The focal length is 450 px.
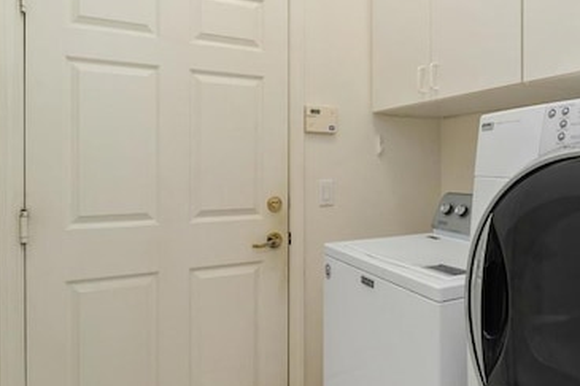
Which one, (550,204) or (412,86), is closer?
(550,204)

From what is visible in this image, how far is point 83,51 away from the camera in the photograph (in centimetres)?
166

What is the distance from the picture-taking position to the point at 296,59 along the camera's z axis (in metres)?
1.91

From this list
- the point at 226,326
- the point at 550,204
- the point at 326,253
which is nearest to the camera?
the point at 550,204

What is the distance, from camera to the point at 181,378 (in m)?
1.86

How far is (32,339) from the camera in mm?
1684

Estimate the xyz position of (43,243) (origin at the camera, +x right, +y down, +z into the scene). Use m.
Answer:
(-0.79, 0.16, 1.68)

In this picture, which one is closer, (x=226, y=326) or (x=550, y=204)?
(x=550, y=204)

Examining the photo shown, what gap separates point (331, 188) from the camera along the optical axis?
200 centimetres

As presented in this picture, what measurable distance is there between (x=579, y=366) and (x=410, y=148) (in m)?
1.50

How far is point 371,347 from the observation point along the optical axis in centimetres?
130

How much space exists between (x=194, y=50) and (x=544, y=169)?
55.0 inches

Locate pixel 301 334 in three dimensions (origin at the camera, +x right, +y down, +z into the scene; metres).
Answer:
(0.06, 0.59, 1.98)

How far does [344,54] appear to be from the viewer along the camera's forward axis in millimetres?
1991

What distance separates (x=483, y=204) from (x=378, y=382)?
2.05ft

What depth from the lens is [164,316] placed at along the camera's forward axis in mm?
1822

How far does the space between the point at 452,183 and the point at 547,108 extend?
133 cm

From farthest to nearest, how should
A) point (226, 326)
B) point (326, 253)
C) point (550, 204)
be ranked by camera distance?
point (226, 326) > point (326, 253) > point (550, 204)

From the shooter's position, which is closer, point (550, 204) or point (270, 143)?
point (550, 204)

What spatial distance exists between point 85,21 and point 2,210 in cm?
67

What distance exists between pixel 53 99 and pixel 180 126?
0.40m

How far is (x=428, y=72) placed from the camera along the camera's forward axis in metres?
1.64

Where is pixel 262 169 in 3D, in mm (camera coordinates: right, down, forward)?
(-97, -102, 1907)
